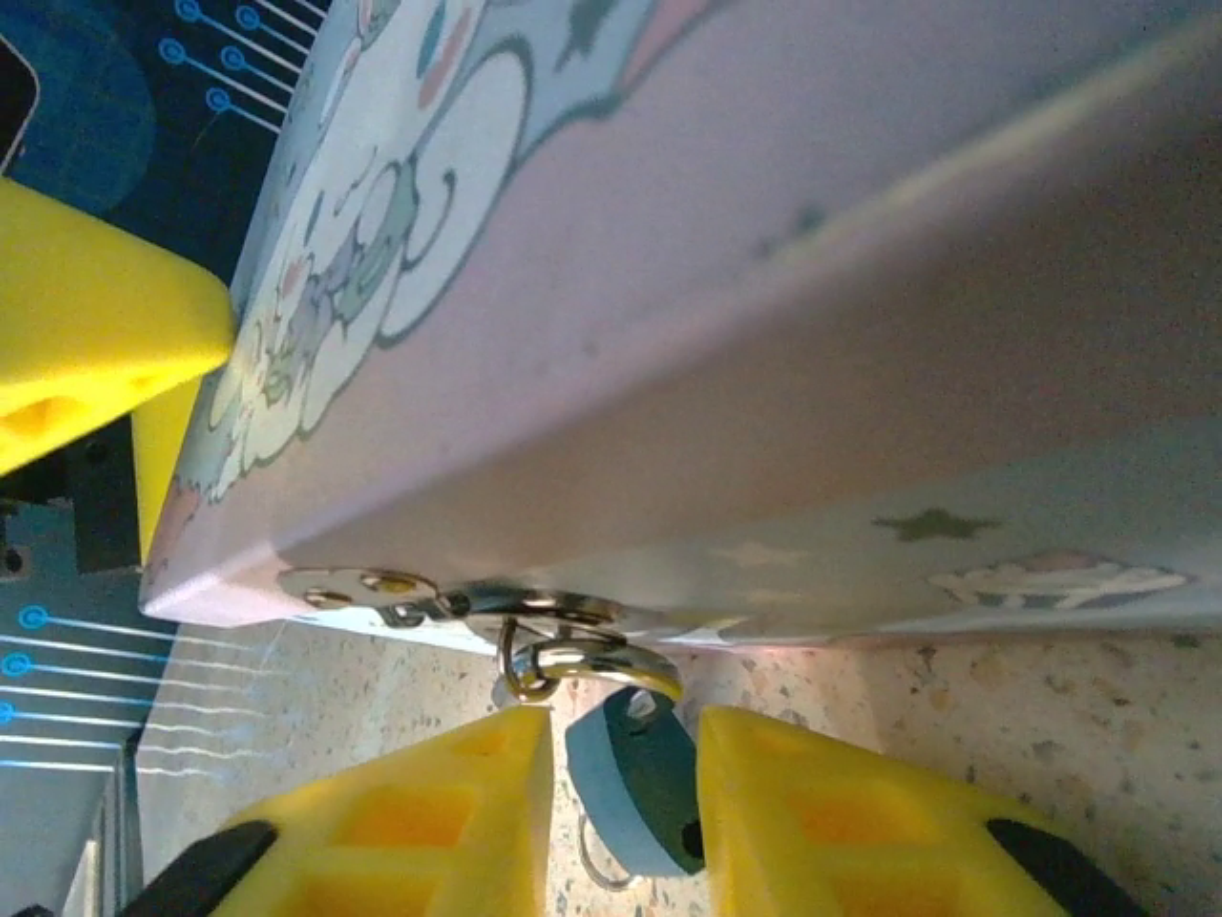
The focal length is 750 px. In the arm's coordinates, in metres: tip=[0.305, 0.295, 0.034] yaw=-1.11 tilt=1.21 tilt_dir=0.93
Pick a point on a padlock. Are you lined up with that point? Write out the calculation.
Padlock: pixel (631, 774)
Where the gripper would land if it went straight down: (758, 763)
Offset right in the picture ≈ -0.008 m
Offset up in the picture ≈ -0.002 m
Picture right, in the arm's axes = (cos(yaw), sin(yaw)) = (cos(-1.11), sin(-1.11)) = (0.445, -0.896)
Picture up, in the arm's axes = (-sin(yaw), cos(yaw)) = (0.896, 0.445)
Move = offset right × picture right + offset up × picture up = -0.008 × (0.445, -0.896) + (-0.002) × (0.896, 0.445) = (-0.005, 0.006) m
Target = tip + move = (0.305, 0.295) + (-0.005, 0.006) = (0.300, 0.301) m
Length of the move = √((-0.005)² + 0.006²) = 0.008 m
Lined up (within 0.02 m)? 0.008 < 0.02, so yes
